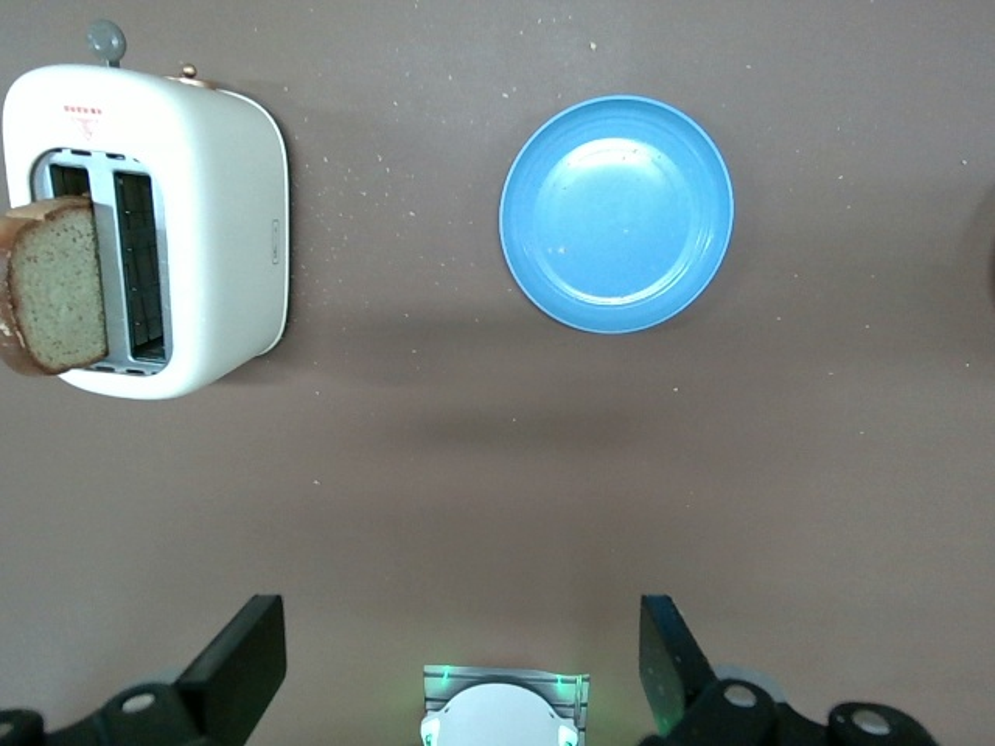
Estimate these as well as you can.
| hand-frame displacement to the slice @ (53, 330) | Left 27.2 cm / up 7.5 cm / forward 21.7 cm |
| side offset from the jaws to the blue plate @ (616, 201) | Right 10.9 cm |
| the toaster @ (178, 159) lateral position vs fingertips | Left 19.9 cm |
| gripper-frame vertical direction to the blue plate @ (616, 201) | Up |
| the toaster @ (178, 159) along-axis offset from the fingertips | 23.6 cm |
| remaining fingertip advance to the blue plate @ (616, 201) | 38.0 cm |
